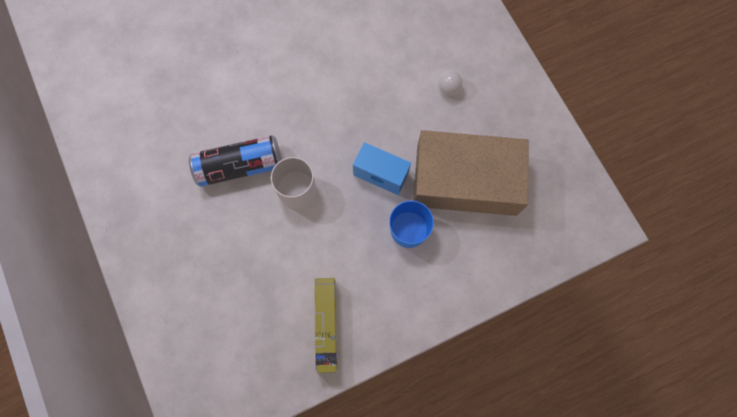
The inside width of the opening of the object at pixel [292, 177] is 5.9 cm.
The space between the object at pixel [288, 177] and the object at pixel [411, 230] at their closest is 12.3 cm.
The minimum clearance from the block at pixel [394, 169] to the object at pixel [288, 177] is 6.1 cm.
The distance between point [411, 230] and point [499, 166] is 16.3 cm.
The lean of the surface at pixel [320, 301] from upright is 89°.
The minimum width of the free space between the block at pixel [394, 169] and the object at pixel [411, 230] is 2.5 cm.
